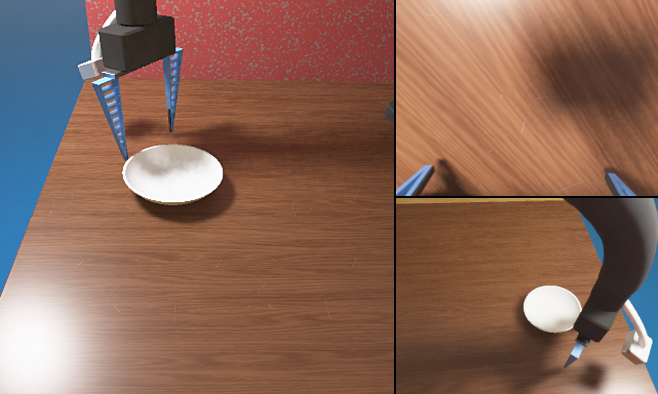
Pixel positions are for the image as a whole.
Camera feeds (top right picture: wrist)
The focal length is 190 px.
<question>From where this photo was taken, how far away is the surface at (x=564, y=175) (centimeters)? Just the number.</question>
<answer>12.9</answer>
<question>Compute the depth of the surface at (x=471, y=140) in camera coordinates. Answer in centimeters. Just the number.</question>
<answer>11.8</answer>
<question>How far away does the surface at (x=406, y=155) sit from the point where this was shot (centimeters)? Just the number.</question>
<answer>12.4</answer>
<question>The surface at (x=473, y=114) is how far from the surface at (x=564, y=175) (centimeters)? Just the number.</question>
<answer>7.2</answer>
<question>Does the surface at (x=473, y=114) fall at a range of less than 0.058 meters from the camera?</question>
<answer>no</answer>
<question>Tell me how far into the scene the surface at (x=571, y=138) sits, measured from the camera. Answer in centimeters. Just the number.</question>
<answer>11.7</answer>
